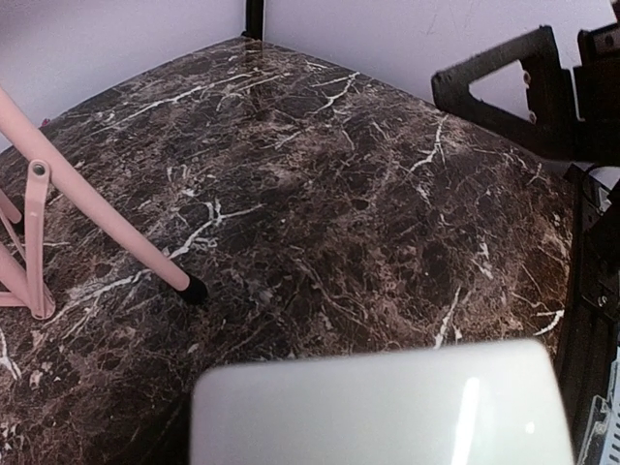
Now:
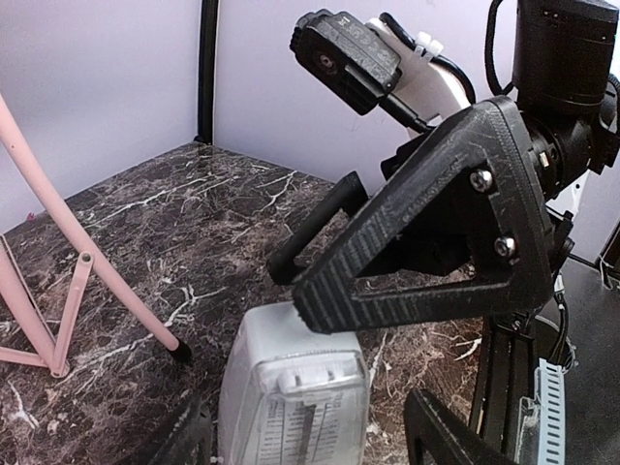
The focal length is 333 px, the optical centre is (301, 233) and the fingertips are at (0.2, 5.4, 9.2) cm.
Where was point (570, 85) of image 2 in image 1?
out of view
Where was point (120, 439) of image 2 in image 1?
[109, 402]
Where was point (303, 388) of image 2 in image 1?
out of view
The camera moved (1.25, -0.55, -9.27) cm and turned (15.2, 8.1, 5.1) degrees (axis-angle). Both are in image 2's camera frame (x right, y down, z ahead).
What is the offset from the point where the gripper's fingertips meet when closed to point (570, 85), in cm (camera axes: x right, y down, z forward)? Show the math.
Match in image 1: out of view, so can't triangulate
Depth ~ 11.1 cm
Right of the camera ~ 12.8 cm
Down from the camera ~ -7.0 cm
From the fingertips = (right, down, depth) - fingertips = (12.8, -7.0, 11.1) - (0.2, 5.4, 9.2) = (12.6, -12.4, 1.9) cm
If I closed now, would that point be between the fingertips? no
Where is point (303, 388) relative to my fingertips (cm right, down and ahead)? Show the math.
Match in image 1: out of view, so can't triangulate
Depth ~ 9.0 cm
Right of the camera ~ 0.1 cm
Down from the camera ~ 4.5 cm
From the fingertips = (right, down, depth) - fingertips = (0.1, 4.5, 9.0) - (0.2, 5.4, 9.2) = (-0.1, -0.9, -0.2) cm
If I closed now, would that point be between the fingertips? yes
